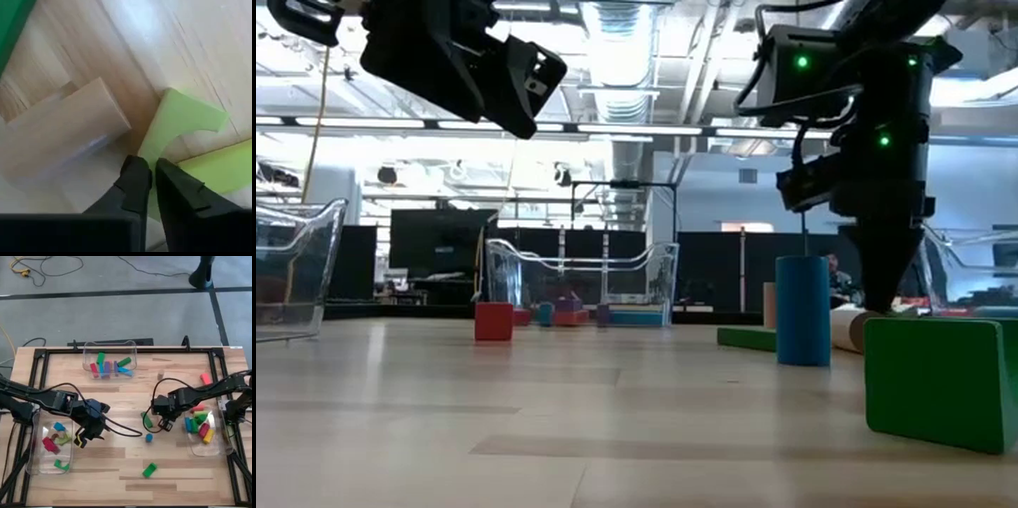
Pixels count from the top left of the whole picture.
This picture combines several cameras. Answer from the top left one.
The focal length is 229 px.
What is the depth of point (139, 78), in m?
0.122
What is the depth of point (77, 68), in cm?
11.9
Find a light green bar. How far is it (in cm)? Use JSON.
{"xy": [246, 161], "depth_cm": 12.1}
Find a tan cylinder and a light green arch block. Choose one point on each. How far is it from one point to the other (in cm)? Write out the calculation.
Tan cylinder: pixel (63, 129), depth: about 10.1 cm
Light green arch block: pixel (183, 129), depth: about 10.9 cm
Gap across the image: about 5.4 cm
Depth gap = 10.9 - 10.1 = 0.8 cm
Distance = sqrt(gap across the image^2 + depth gap^2) = sqrt(5.4^2 + 0.8^2) = 5.5 cm
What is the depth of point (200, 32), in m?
0.118
